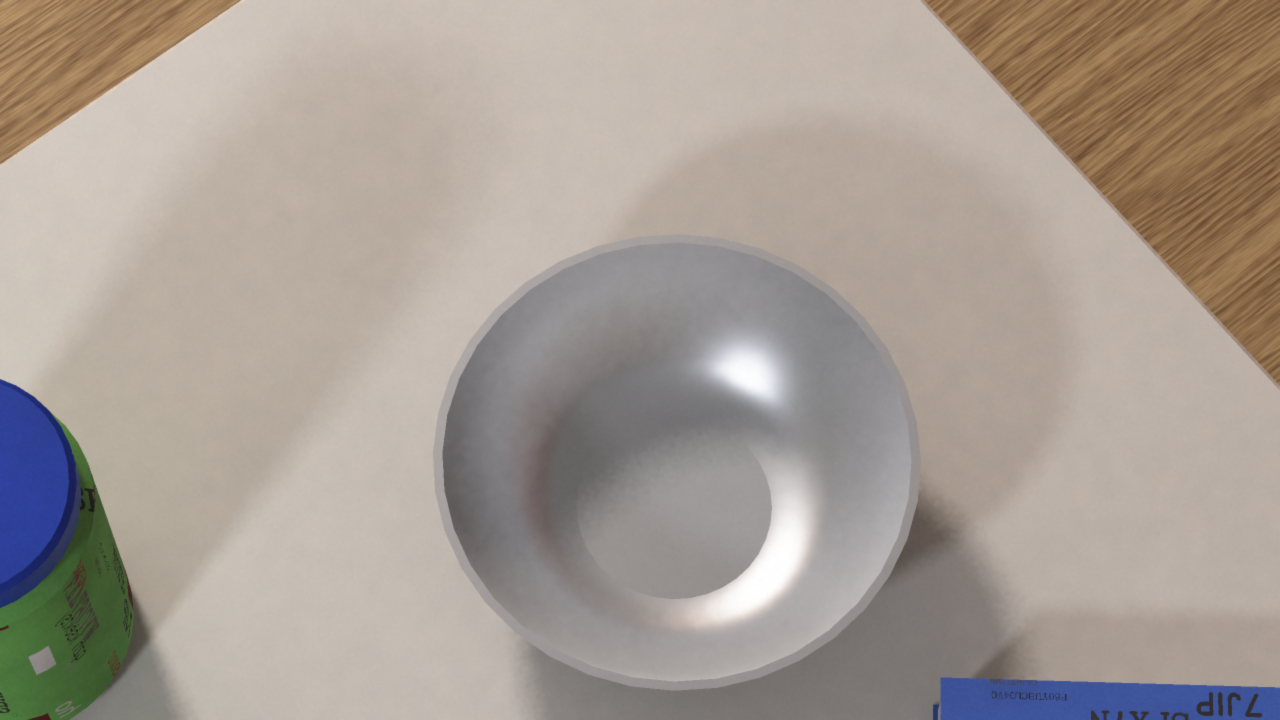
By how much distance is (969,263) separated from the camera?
1.29 metres

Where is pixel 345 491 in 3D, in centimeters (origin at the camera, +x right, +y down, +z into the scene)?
(-9.7, 4.3, 126.2)

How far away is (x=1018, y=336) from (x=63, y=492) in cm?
34.1

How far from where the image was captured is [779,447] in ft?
4.14

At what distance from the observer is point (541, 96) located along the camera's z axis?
1317 millimetres

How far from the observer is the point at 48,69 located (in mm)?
2033

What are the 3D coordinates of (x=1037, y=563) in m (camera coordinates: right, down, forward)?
(0.131, 0.067, 1.254)

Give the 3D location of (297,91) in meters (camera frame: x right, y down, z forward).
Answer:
(-0.118, -0.093, 1.317)

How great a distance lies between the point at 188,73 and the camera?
131.9 cm

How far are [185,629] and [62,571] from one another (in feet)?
0.38

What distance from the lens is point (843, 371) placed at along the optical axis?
49.04 inches

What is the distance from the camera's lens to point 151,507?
49.56 inches

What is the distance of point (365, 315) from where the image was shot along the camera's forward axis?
4.218ft

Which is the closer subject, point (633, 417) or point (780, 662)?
point (780, 662)

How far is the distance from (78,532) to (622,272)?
0.21 m

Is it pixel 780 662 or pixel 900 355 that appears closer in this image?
pixel 780 662

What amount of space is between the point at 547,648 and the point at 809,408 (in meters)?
0.13

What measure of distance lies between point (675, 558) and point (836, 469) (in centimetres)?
6.0

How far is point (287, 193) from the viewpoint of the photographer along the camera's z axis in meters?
1.30

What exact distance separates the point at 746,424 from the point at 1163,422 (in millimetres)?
139
